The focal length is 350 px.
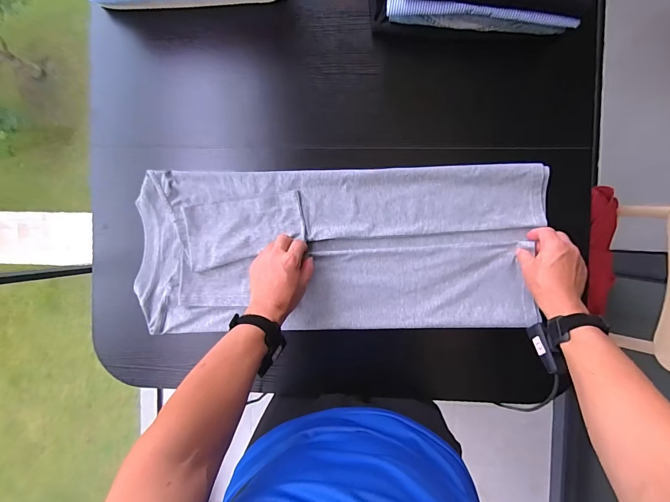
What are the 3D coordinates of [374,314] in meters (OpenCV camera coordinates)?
(0.071, 0.114, 0.624)

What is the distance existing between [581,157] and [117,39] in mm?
895

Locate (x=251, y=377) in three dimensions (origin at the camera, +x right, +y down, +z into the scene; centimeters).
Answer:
(-10.2, 15.6, 42.7)

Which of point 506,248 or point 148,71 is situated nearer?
point 506,248

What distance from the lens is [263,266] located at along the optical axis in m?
0.55

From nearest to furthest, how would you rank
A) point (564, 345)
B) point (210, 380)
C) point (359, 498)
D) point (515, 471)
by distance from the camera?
point (359, 498), point (210, 380), point (564, 345), point (515, 471)

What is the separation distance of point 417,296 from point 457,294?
0.07m

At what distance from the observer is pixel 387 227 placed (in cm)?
62.0

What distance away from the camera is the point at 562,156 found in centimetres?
64.4

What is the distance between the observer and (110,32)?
661 mm

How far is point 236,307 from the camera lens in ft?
2.11

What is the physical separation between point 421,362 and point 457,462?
256 millimetres

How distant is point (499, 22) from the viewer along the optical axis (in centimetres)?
55.8

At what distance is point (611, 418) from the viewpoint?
359 millimetres

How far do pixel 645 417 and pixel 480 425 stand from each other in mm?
1290

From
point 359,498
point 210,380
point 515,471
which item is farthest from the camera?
point 515,471

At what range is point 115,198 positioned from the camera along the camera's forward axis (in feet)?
2.28

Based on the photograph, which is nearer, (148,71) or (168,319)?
(168,319)

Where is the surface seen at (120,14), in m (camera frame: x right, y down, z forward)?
(-0.415, -0.458, 0.673)

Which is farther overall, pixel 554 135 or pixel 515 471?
pixel 515 471

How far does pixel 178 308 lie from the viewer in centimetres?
64.2

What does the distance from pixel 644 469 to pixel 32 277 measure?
950mm

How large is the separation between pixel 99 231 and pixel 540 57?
881mm
